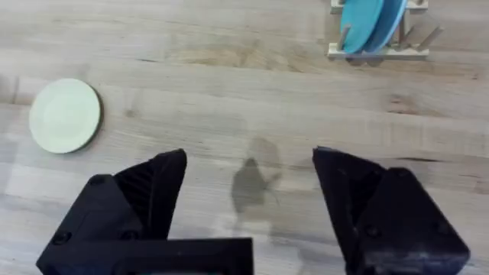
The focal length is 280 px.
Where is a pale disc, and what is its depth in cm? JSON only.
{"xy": [65, 114], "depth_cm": 42.8}
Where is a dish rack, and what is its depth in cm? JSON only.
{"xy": [399, 50], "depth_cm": 36.6}
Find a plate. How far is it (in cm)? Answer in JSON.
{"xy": [391, 11], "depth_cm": 28.9}
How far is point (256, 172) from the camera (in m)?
0.383
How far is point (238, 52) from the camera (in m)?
0.411
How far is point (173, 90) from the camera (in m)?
0.415
